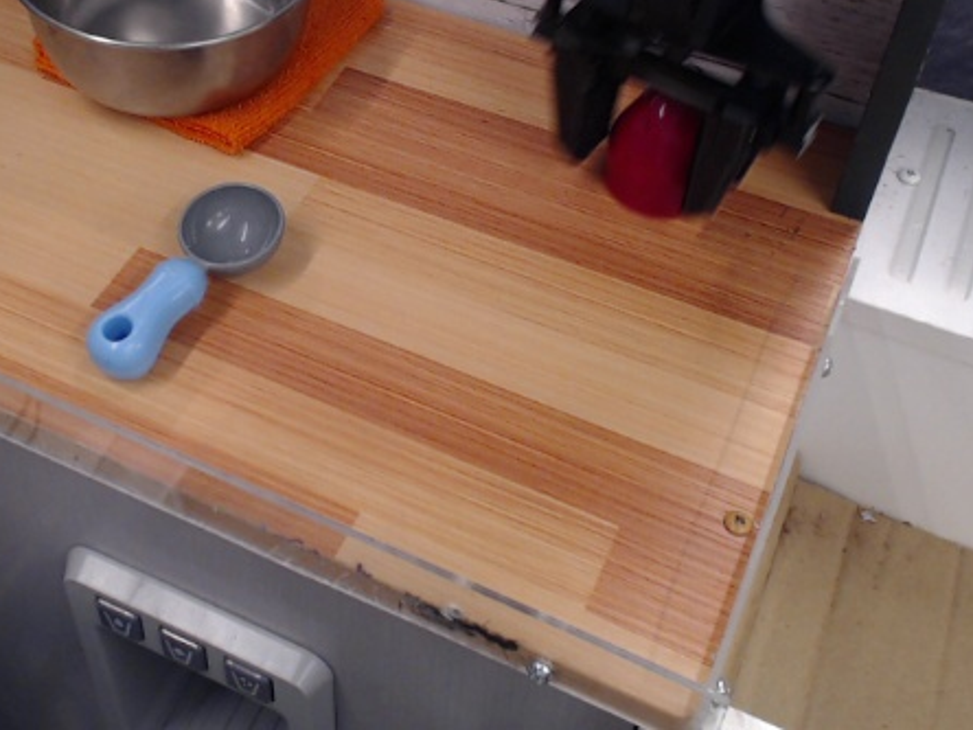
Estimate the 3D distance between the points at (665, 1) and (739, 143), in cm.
5.2
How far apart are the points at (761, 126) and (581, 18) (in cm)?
7.0
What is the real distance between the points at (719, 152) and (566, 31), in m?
0.07
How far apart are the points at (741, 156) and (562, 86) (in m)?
0.07
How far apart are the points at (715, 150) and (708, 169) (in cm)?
0.9
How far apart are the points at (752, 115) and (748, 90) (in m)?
0.009
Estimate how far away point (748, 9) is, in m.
0.43
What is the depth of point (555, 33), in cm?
46.4
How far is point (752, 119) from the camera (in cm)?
41.9
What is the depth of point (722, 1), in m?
0.41
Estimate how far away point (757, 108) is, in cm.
42.1
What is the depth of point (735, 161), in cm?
43.1
